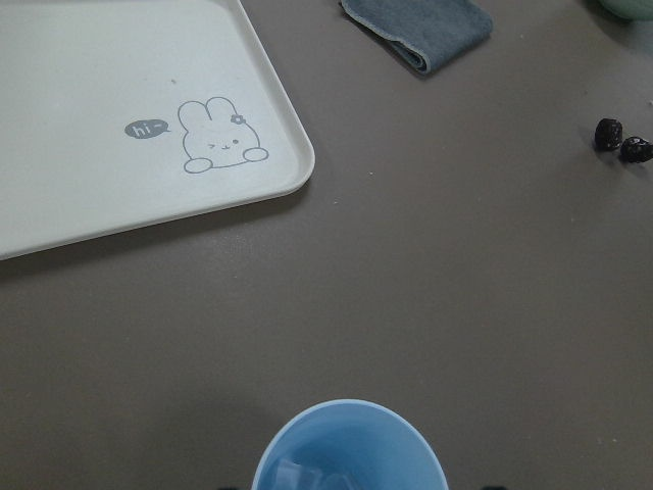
In this picture, how far from the camera is the spot at pixel (420, 160)?
(A) 15 inches
(B) 3 inches
(C) 2 inches
(D) 7 inches
-> A
Compute the depth of the spot at pixel (341, 425) in camera coordinates.
(A) 8 inches
(B) 14 inches
-> A
Does the spot at pixel (73, 79) appear deeper in the image than the spot at pixel (451, 49)?
(A) No
(B) Yes
-> A
the depth at the spot at pixel (399, 263)?
(A) 8 inches
(B) 5 inches
(C) 3 inches
(D) 13 inches
-> D
